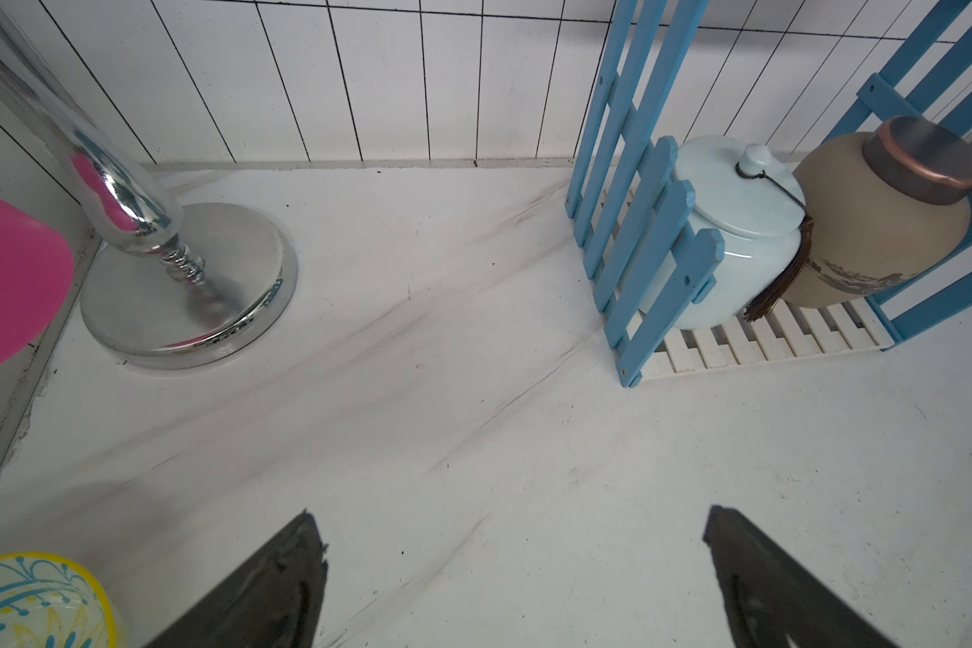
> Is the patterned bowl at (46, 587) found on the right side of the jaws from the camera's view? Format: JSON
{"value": false}
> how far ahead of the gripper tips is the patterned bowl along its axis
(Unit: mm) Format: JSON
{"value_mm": 50}
